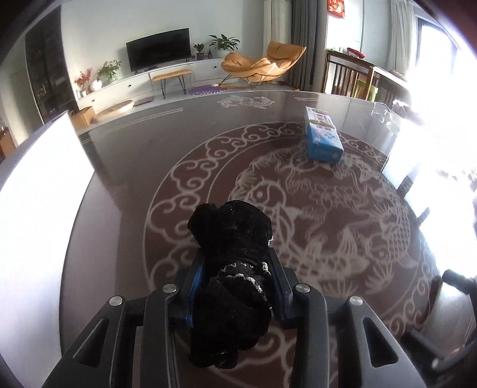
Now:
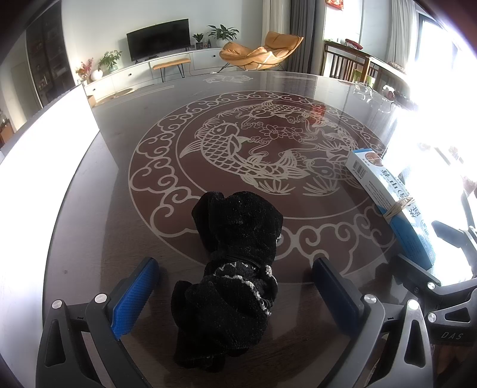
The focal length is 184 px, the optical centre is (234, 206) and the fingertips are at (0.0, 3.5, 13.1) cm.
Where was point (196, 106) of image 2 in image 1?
[219, 146]
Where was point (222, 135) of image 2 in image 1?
[266, 205]
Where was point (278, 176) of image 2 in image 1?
[341, 273]
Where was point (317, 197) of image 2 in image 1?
[376, 293]
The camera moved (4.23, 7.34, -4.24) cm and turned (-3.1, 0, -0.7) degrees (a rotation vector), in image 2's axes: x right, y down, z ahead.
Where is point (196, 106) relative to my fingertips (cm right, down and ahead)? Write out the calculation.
Same point in image 1: (219, 146)
Lens distortion: too large to triangulate
Depth by eye ≈ 26.0 cm
Right of the camera ≈ -6.0 cm
Down from the camera ≈ -16.1 cm
From the fingertips = (right, down, depth) - fingertips = (-6.0, -16.1, 26.0) - (0.0, 3.5, 13.1) = (-6.0, -19.6, 12.9) cm
Between the fingers? no
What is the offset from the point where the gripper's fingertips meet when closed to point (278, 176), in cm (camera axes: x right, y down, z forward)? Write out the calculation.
Same point in image 1: (341, 273)
Lens distortion: too large to triangulate
Depth by eye ≈ 16.3 cm
Right of the camera ≈ 4.1 cm
Down from the camera ≈ -2.8 cm
From the fingertips = (right, down, depth) - fingertips = (4.1, -2.8, 16.3) - (0.0, 3.5, 13.1) = (4.1, -6.3, 3.2) cm
Between the fingers? no
